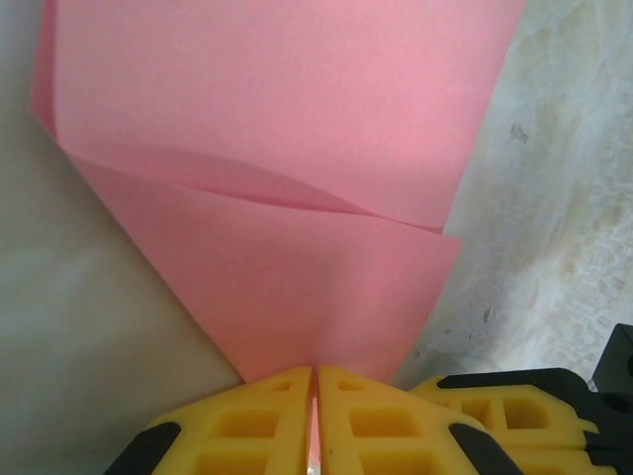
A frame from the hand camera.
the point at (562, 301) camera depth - 22.0 cm
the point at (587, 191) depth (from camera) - 19.0 cm
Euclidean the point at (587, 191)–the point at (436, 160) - 13.6 cm
